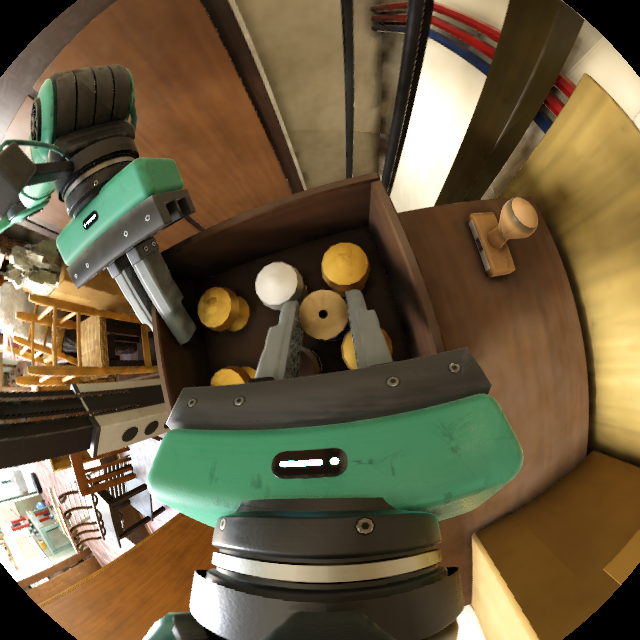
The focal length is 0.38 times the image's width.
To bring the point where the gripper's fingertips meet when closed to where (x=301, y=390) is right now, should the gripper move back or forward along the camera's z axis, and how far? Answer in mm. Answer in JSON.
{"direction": "back", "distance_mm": 90}

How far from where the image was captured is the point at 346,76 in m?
0.372

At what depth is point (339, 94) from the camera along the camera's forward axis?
2.111ft

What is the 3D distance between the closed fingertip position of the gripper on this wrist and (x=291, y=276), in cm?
3.2

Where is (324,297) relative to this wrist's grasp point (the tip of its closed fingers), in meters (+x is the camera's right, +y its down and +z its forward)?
(0.000, -0.006, -0.010)

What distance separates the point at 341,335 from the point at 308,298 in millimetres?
47

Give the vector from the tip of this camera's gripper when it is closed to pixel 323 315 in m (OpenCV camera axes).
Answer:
(0.000, 0.005, -0.005)

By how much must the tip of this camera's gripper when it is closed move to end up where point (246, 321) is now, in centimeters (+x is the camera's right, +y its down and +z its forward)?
(-6.6, 0.9, 3.9)

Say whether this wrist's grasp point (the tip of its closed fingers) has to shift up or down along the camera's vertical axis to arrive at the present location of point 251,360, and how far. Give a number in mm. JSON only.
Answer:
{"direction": "down", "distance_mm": 43}

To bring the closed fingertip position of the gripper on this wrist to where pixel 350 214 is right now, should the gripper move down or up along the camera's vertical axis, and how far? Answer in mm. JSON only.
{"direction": "up", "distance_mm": 76}

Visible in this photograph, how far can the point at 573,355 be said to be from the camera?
0.158m

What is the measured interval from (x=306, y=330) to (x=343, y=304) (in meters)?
0.029

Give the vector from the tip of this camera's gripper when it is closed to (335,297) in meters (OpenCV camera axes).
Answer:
(0.007, -0.006, -0.011)

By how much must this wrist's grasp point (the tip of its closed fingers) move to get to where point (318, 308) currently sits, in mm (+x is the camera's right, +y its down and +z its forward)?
(-4, 1, -11)

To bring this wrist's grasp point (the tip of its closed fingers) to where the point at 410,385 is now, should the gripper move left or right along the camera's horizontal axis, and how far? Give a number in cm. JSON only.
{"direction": "right", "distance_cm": 2.4}

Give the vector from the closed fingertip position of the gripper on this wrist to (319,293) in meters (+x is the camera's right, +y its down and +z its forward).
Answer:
(-0.003, -0.009, -0.009)

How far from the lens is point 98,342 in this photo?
2.607 feet

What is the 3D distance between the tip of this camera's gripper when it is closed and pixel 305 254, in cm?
6.7

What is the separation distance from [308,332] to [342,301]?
2.9 centimetres

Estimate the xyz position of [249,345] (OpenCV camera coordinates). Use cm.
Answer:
(-6.1, 2.2, 20.3)
